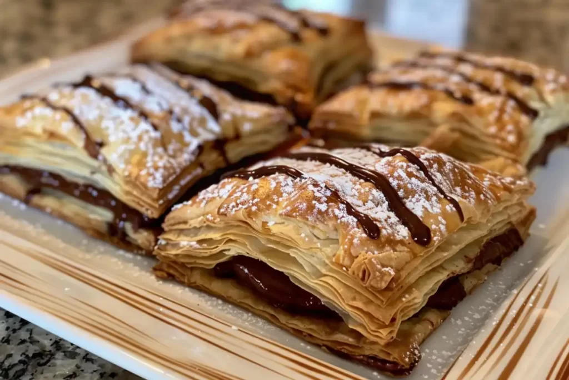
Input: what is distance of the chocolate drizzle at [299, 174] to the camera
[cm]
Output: 28.9 centimeters
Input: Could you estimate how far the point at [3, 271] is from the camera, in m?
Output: 0.290 meters
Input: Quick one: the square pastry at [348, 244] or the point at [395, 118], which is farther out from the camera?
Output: The point at [395, 118]
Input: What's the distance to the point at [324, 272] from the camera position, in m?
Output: 0.268 meters
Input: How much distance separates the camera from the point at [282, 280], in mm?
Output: 283 millimeters
